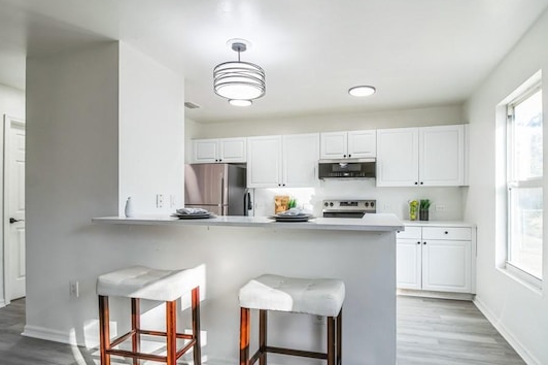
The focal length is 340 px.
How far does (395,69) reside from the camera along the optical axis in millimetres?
3156

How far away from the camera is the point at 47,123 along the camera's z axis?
297cm

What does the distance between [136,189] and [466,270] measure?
11.5 ft

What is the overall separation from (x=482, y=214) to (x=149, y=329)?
3304mm

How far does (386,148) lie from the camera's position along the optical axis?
14.3ft

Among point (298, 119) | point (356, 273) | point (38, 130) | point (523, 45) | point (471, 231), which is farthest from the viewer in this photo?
point (298, 119)

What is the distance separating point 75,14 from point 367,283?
100 inches

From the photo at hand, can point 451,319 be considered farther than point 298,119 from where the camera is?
No

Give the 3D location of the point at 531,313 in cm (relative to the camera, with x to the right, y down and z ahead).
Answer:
(179, 92, 226)

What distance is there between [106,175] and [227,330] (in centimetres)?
150

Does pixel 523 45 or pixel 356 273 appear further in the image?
pixel 523 45

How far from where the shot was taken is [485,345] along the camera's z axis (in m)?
2.55

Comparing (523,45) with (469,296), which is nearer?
(523,45)

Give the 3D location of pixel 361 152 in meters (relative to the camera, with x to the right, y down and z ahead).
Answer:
(1.16, -0.40, 4.46)

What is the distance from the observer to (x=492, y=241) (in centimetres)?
312

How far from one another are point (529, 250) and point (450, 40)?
1713mm

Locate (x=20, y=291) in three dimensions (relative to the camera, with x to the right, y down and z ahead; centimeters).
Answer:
(-287, 124, 400)

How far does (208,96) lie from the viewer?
4120 millimetres

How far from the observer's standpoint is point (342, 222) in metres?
2.02

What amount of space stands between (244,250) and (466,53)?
2.39 m

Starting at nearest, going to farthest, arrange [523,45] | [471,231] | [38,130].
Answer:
[523,45], [38,130], [471,231]

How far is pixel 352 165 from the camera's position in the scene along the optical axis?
439 cm

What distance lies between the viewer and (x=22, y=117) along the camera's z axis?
13.2ft
